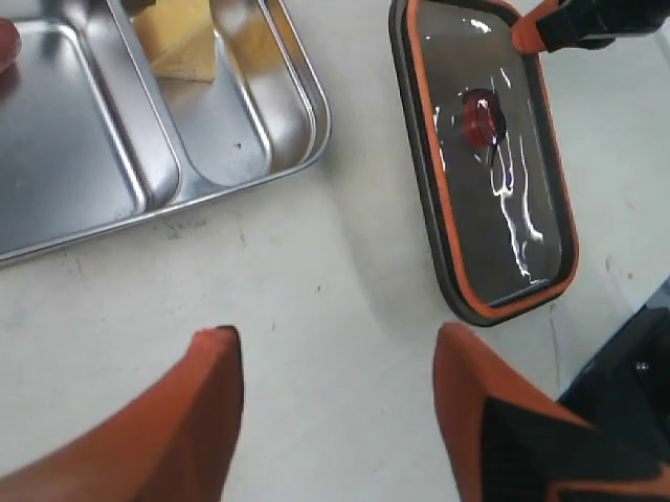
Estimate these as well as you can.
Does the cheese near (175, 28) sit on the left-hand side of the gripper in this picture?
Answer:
yep
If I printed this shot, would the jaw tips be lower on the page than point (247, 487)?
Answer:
nope
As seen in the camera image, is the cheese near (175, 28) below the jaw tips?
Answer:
nope
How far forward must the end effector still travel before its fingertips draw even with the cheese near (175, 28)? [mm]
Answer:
198 mm
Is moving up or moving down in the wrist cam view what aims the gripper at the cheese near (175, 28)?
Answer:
up
